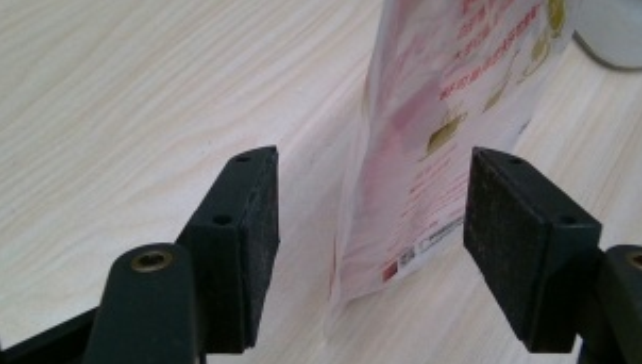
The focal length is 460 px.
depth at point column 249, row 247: 8.3 cm
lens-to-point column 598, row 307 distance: 7.5 cm
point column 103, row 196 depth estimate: 22.2 cm
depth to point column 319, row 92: 26.0 cm
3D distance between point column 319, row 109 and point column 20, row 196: 15.0 cm
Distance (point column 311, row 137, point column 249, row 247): 16.5 cm
